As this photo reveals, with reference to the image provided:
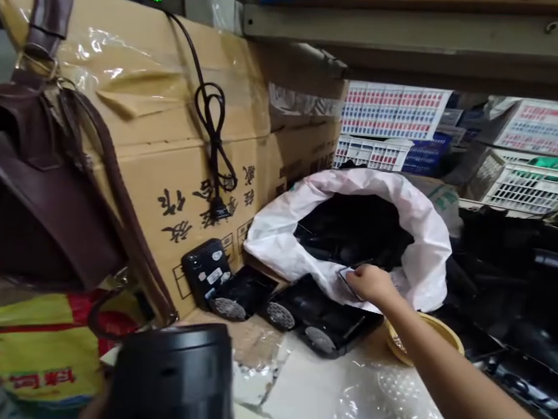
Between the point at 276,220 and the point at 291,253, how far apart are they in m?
0.085

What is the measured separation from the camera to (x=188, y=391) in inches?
6.02

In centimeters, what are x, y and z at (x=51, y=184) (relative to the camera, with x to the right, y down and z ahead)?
(-16.9, -2.4, 21.2)

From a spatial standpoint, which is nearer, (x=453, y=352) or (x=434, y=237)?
(x=453, y=352)

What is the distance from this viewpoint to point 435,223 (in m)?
0.407

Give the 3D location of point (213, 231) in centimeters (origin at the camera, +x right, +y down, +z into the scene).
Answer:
(-9.8, 4.5, 40.5)

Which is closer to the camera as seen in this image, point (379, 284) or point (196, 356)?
point (196, 356)

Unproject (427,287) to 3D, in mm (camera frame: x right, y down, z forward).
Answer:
(258, 180, 428)

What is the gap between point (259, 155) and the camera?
0.457 meters

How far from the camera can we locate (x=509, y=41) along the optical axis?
249 mm

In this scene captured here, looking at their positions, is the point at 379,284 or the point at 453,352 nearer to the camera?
the point at 453,352

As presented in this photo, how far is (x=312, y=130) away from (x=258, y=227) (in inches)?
16.06

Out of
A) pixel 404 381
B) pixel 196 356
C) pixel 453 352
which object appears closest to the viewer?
pixel 196 356

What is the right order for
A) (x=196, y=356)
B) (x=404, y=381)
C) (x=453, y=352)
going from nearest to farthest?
(x=196, y=356), (x=453, y=352), (x=404, y=381)

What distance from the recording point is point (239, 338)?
14.89 inches

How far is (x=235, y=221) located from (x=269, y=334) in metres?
0.245

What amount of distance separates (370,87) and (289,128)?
1544mm

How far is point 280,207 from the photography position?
1.625 feet

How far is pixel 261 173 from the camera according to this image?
1.601ft

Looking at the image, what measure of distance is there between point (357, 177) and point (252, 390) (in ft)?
1.411

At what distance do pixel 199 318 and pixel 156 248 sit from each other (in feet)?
0.634

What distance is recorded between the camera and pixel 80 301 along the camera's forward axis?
47.9 cm

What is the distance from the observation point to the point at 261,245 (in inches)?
19.21
